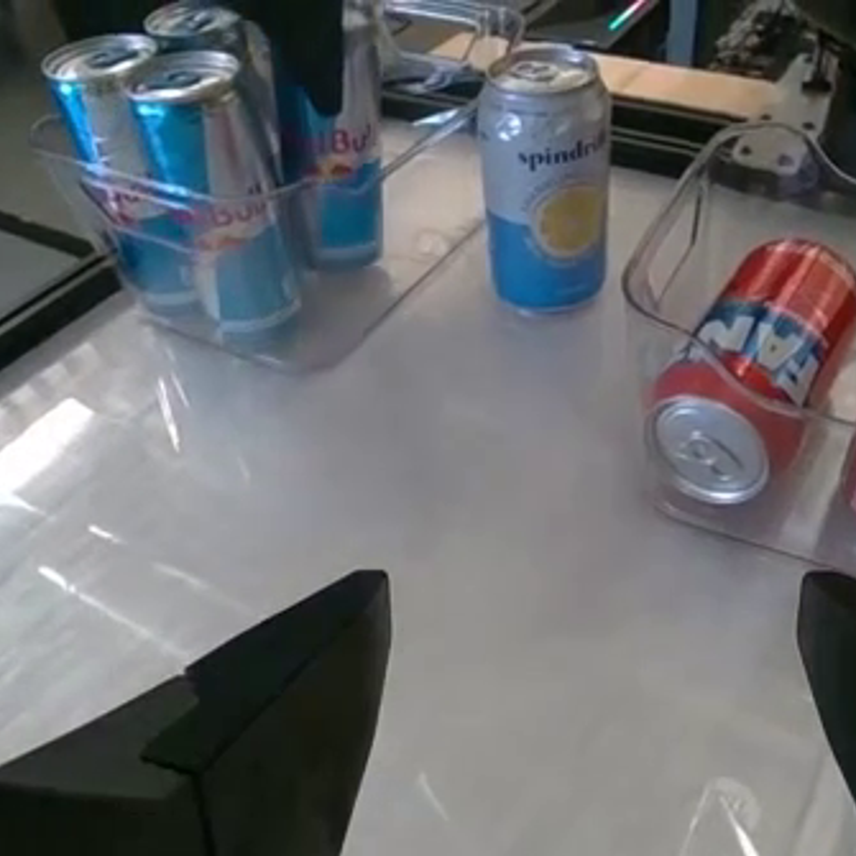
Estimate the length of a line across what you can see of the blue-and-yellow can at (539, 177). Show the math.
Physical size: about 6.5 cm
Edge pixels: (482, 176), (610, 179)
Size in the image = sqrt((610 - 482)^2 + (179 - 176)^2) = 128 px
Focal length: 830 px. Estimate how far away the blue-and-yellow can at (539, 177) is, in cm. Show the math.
Depth = focal length * physical size / size in the image = 830 * 6.5 / 128 = 42.1 cm
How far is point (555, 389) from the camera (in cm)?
42.2
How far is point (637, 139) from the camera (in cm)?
58.9
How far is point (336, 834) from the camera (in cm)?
8.8
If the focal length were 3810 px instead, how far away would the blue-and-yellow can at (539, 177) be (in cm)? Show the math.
Depth = focal length * physical size / size in the image = 3810 * 6.5 / 128 = 193.5 cm
